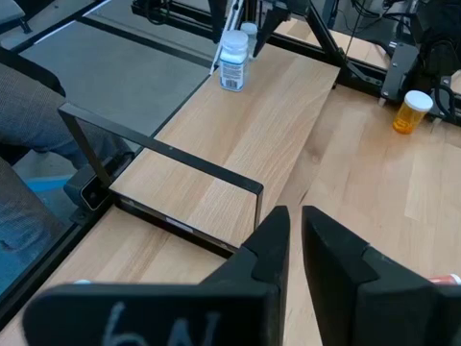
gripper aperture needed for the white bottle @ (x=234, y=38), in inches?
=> 1.6 inches
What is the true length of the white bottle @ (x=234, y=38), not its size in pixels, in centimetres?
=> 9.1 centimetres
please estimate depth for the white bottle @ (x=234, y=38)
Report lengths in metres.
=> 0.467 metres
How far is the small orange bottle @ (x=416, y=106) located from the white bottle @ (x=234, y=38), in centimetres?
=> 31.3 centimetres
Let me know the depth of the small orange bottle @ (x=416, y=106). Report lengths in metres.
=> 0.512 metres
